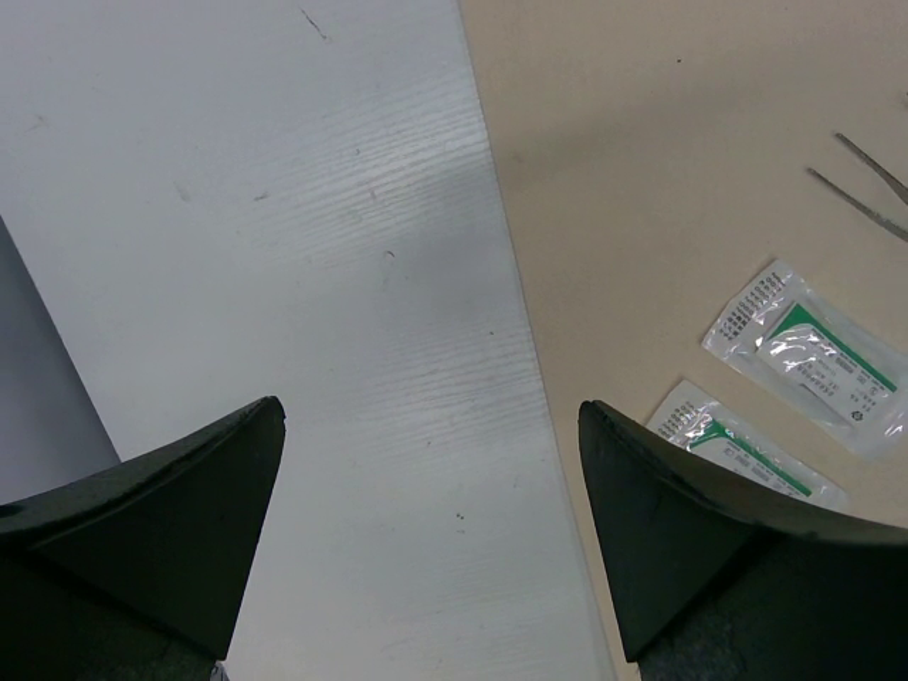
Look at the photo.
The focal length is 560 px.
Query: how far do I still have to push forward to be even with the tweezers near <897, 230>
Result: 15.0 centimeters forward.
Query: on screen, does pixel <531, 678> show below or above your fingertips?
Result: In the photo, pixel <531, 678> is below the fingertips.
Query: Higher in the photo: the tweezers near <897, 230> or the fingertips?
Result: The tweezers near <897, 230> is higher in the photo.
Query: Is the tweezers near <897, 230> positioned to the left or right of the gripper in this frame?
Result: For the tweezers near <897, 230>, it's right.
